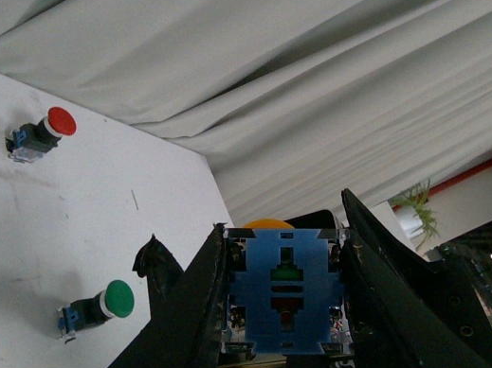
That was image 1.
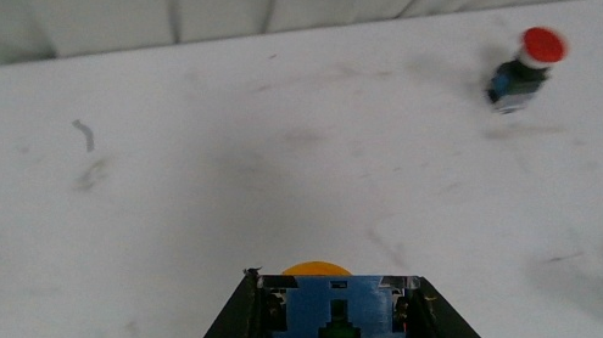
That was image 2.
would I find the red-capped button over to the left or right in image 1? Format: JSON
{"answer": "left"}
